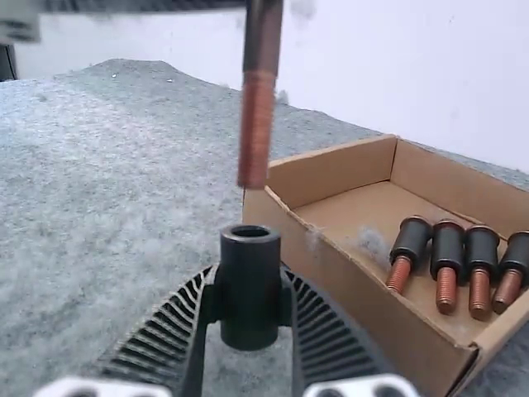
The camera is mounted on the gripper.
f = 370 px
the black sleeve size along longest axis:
4 centimetres
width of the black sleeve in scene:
2 centimetres
